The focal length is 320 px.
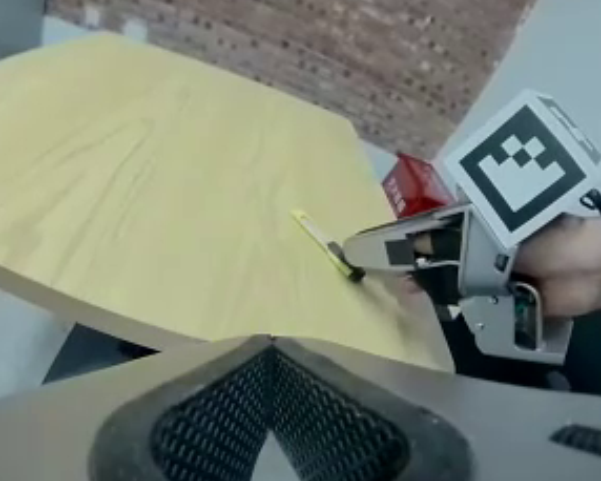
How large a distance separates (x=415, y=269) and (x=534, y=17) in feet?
6.514

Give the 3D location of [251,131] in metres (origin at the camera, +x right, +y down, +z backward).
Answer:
(-0.068, -0.152, -0.419)

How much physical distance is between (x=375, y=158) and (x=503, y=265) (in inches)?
73.35

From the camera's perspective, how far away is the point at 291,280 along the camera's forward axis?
0.257 meters

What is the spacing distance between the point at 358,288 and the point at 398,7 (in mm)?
1656

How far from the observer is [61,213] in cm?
19.4

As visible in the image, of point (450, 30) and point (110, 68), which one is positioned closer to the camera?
point (110, 68)

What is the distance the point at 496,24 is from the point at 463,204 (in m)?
1.896

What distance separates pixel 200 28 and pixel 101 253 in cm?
166.6

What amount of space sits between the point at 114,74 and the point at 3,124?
0.212 meters

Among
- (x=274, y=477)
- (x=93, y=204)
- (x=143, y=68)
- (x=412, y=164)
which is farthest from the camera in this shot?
(x=412, y=164)

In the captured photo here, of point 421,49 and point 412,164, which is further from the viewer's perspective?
point 421,49

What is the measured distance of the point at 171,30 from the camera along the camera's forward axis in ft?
4.486

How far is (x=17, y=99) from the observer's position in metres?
0.243

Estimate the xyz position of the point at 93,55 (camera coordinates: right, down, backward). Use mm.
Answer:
(-333, -290, -391)

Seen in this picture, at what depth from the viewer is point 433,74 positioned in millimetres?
1564

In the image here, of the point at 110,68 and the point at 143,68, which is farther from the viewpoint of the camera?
the point at 143,68

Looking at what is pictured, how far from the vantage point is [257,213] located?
0.974 feet

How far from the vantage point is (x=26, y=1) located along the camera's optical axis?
38.53 inches

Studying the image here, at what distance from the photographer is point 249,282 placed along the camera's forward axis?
0.774ft

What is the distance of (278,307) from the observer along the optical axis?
232 mm

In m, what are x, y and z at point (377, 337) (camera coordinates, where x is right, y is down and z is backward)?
(0.061, 0.078, -0.254)

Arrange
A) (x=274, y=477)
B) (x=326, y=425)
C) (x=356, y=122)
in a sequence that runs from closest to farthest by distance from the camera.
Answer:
(x=326, y=425)
(x=274, y=477)
(x=356, y=122)
